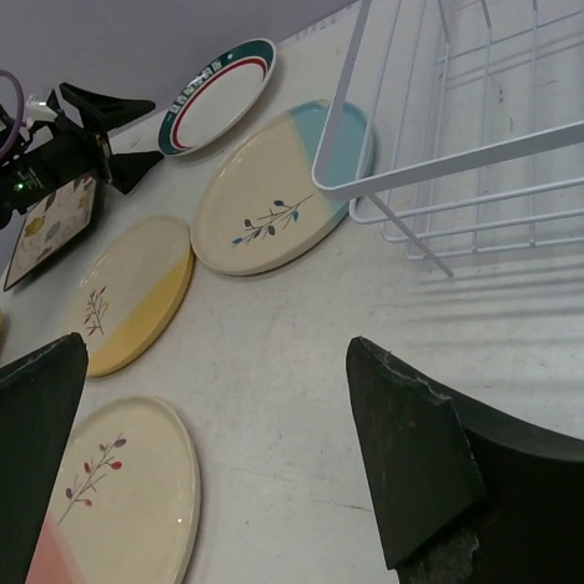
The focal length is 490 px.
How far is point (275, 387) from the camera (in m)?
0.362
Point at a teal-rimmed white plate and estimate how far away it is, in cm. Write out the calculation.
Position in the image: (228, 85)
Edges: (163, 151), (272, 42)
Span in pixels = √((272 − 163)² + (151 − 42)²) = 154 px
True span ≈ 20.1 cm
Depth = focal length × true span / span in pixels = 490 × 20.1 / 154 = 64.0 cm
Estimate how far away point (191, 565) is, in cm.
32.6
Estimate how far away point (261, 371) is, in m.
0.378
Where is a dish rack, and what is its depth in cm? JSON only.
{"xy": [494, 90], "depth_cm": 37.6}
